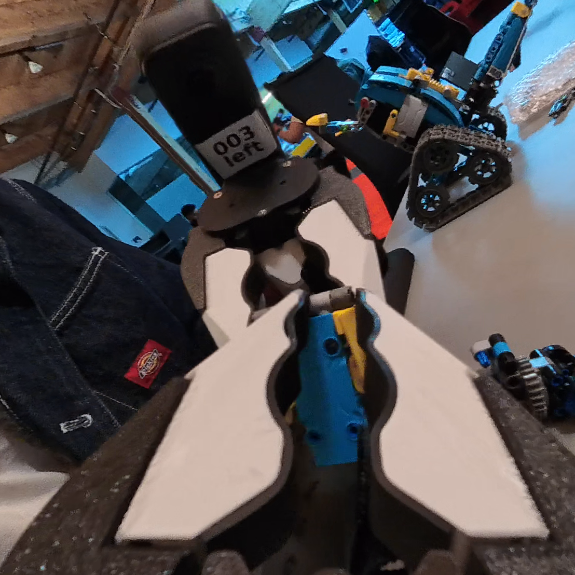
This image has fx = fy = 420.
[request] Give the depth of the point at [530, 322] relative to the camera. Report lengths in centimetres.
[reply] 23.2 cm
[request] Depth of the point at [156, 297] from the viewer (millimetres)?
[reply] 415 mm
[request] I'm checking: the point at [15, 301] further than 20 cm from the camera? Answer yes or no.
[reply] yes
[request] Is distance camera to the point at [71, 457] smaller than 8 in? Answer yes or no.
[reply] no
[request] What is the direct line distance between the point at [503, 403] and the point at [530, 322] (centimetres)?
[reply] 18.2 cm
